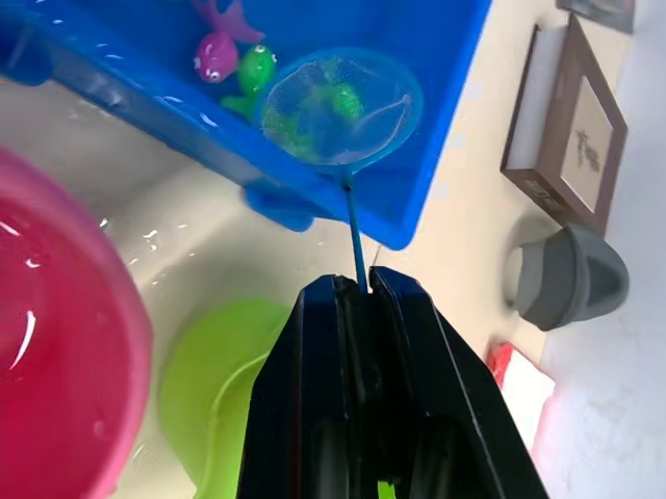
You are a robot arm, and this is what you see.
The real width of the pink fish at (215, 61) is roughly 0.02 metres.
